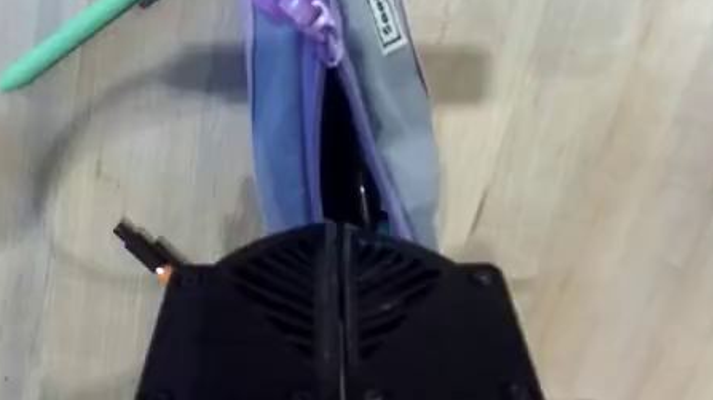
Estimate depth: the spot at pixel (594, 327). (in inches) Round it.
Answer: Looks like 14 in.
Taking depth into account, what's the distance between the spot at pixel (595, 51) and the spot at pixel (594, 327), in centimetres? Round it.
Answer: It comes to 17 cm.
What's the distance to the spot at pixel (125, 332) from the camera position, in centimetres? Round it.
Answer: Somewhere near 33 cm.
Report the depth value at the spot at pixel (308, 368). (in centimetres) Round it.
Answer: That's 14 cm.
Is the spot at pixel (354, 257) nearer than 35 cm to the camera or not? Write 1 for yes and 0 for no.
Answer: 1
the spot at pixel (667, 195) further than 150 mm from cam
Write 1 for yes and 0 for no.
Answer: 1
